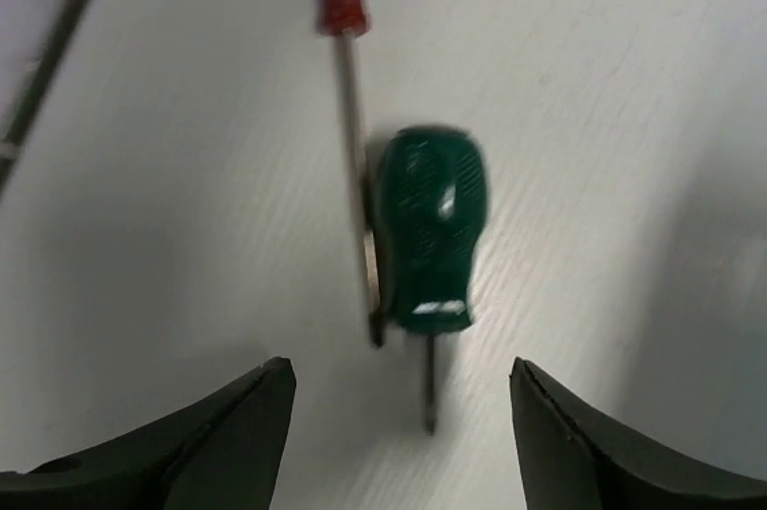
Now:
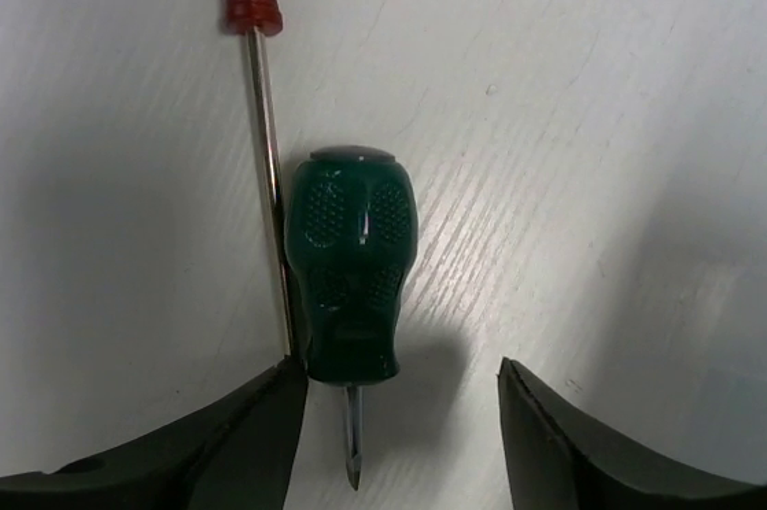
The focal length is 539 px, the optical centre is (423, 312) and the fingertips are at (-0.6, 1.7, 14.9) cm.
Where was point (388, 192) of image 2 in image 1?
[467, 161]
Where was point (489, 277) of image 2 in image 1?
[544, 246]
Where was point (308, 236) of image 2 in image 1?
[398, 199]
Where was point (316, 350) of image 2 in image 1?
[402, 300]
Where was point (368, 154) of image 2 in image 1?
[447, 129]
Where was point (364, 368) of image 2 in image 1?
[445, 317]
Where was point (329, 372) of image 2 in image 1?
[415, 320]
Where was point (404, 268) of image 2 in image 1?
[478, 229]
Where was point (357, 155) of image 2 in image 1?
[439, 130]
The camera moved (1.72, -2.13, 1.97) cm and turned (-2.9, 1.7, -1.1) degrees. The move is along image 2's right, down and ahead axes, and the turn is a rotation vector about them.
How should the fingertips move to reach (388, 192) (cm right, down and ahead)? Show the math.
In image 1: (467, 161)
Lens distortion: small
Corrected for the turn = (467, 161) rotated by (2.9, -1.7, 1.1) degrees = (455, 132)
Parallax in x = 455 - 388 = 67 px
Pixels from centre = 455 - 423 = 32 px
Depth = (focal length * move right - pixels from centre * move ahead) / parallax = (539 * 1.72 - 32 * 1.97) / 67 = (927.08 - 63.04) / 67 = 864.04 / 67 = 12.9 cm
Right of the camera = (x - centre x) * depth / focal length = (388 - 423) * 12.9 / 539 = -0.8 cm
Down from the camera = (y - centre y) * depth / focal length = (192 - 312) * 12.9 / 539 = -2.9 cm
From the fingertips = (right, down, depth) - fingertips = (-0.8, -2.9, 12.9) - (-0.6, 1.7, 14.9) = (-0.2, -4.6, -2.0) cm
Is that point where the fingertips would close? no
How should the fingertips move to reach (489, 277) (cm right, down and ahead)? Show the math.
In image 1: (544, 246)
Lens distortion: small
Corrected for the turn = (544, 246) rotated by (2.9, -1.7, 1.1) degrees = (530, 221)
Parallax in y = 221 - 277 = -56 px
Pixels from centre = 221 - 312 = -91 px
Depth = (focal length * move down - pixels from centre * move ahead) / parallax = (539 * (-2.13) - (-91) * 1.97) / (-56) = (-1148.07 - (-179.27)) / (-56) = -968.8 / (-56) = 17.3 cm
Right of the camera = (x - centre x) * depth / focal length = (489 - 423) * 17.3 / 539 = 2.1 cm
Down from the camera = (y - centre y) * depth / focal length = (277 - 312) * 17.3 / 539 = -1.1 cm
From the fingertips = (right, down, depth) - fingertips = (2.1, -1.1, 17.3) - (-0.6, 1.7, 14.9) = (2.7, -2.8, 2.4) cm
Is that point where the fingertips would close? no
